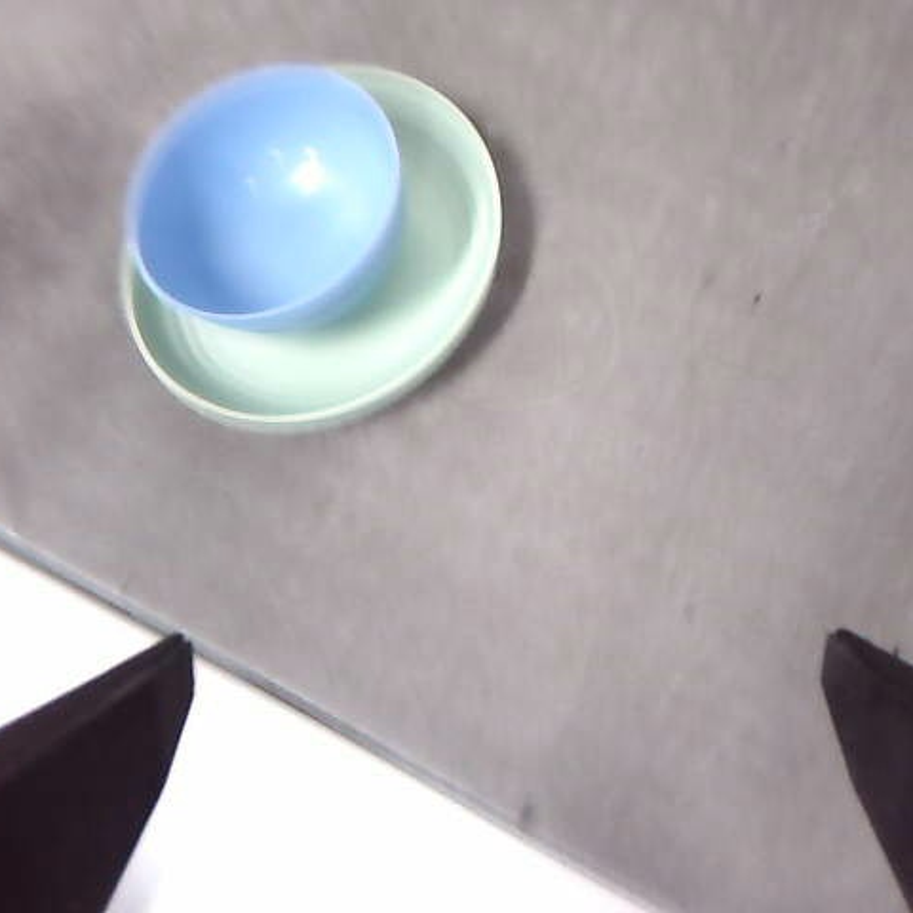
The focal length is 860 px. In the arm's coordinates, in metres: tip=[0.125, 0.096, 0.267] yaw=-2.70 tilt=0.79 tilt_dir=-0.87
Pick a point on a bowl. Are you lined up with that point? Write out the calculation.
Bowl: pixel (261, 208)
Spot straight below the gripper: (657, 755)
Error right in the image ~ -0.186 m
Error up in the image ~ 0.269 m
Image right, in the arm's axes = (cos(yaw), sin(yaw)) = (cos(-2.70), sin(-2.70)) = (-0.904, -0.427)
Image up, in the arm's axes = (-sin(yaw), cos(yaw)) = (0.427, -0.904)
Move = error right * image right + error up * image up = -0.186 * (-0.904, -0.427) + 0.269 * (0.427, -0.904) = (0.283, -0.164) m
Target = tip + move = (0.125, 0.096) + (0.283, -0.164) = (0.408, -0.068) m
Distance to move = sqrt(0.283**2 + (-0.164)**2) = 0.327 m
Lined up (within 0.02 m)? 0.327 >= 0.02, so no
